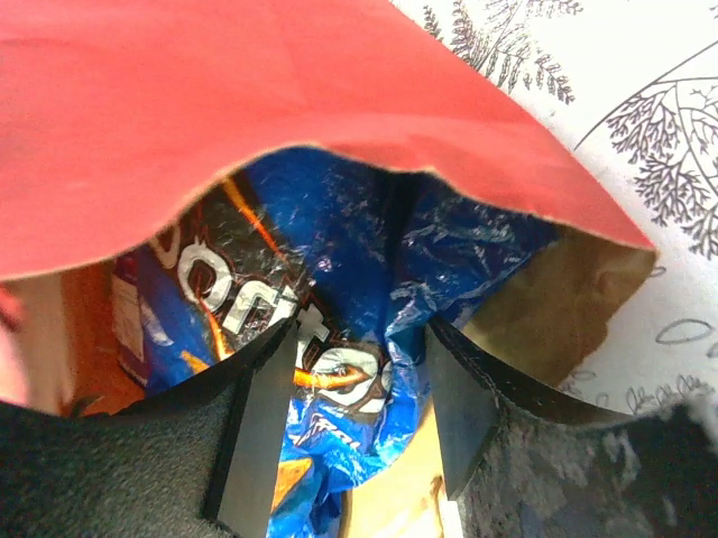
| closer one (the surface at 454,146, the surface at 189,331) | surface at 454,146 |
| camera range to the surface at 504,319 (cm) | 13.7 |
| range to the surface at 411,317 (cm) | 13.5 |
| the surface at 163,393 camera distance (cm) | 8.4 |
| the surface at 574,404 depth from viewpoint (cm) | 7.5 |
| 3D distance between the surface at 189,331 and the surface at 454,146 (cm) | 12.4 |
